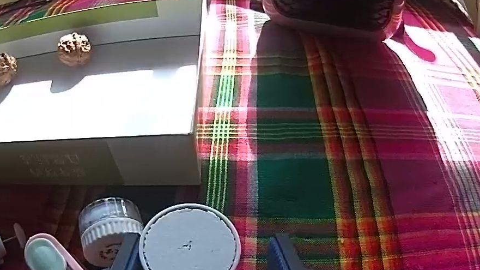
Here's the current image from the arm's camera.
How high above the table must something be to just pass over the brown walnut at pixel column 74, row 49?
Its top is 2.6 centimeters up.
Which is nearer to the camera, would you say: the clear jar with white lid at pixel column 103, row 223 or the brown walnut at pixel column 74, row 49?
The clear jar with white lid is the nearer one.
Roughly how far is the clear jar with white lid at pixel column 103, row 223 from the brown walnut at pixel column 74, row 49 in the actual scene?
My estimate is 15.8 centimeters.
